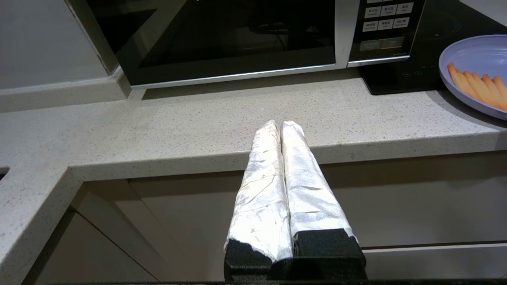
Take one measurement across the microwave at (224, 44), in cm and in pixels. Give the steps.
Physical span ≈ 48.9 cm
Opposite edges: (109, 44), (412, 44)
Apparent span = 412 - 109 = 303 px
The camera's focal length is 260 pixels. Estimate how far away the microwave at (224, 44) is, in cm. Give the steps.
Depth = focal length × physical span / apparent span = 260 × 48.9 / 303 = 42.0 cm
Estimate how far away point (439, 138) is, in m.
0.339
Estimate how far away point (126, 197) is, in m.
0.495
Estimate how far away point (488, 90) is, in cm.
36.6
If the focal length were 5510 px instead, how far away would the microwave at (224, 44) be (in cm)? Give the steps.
Depth = focal length × physical span / apparent span = 5510 × 48.9 / 303 = 889.2 cm
